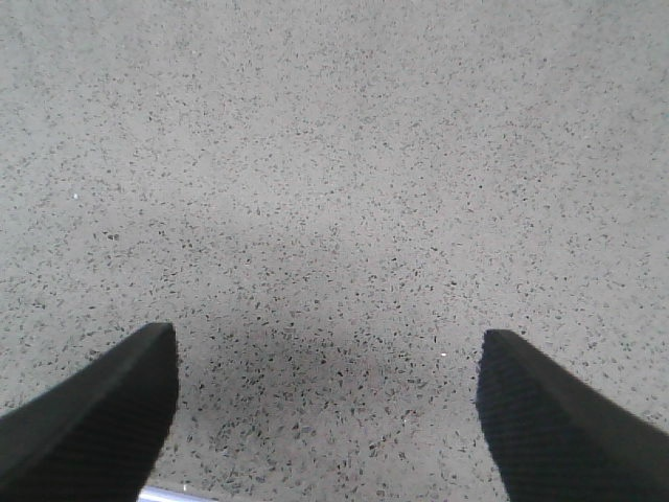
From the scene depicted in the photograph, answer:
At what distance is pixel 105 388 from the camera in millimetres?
84

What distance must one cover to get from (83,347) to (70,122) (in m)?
0.159

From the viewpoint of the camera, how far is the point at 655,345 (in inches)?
11.32

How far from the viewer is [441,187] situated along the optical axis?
1.097 feet

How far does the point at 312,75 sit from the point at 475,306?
0.673 feet

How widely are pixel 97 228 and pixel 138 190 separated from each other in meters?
0.033

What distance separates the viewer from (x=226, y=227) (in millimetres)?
308

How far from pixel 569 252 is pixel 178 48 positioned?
307mm

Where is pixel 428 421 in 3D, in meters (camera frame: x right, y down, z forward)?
(0.048, 0.091, 0.258)

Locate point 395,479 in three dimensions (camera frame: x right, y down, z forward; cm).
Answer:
(3.0, 11.3, 24.4)

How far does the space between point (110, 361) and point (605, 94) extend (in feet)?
1.336

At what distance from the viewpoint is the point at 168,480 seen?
0.780ft

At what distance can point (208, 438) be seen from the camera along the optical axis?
247mm

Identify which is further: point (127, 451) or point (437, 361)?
point (437, 361)

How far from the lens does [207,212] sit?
0.313 m

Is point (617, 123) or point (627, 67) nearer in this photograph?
point (617, 123)

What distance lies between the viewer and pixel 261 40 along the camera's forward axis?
39.6 centimetres

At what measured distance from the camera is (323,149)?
1.133 ft

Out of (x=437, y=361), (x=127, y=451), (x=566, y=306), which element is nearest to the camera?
(x=127, y=451)

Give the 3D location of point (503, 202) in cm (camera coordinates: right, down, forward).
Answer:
(11.1, -2.3, 33.2)

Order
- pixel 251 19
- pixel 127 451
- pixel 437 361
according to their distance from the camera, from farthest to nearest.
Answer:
pixel 251 19 → pixel 437 361 → pixel 127 451

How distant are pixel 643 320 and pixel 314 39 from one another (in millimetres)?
297

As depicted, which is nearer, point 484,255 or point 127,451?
point 127,451
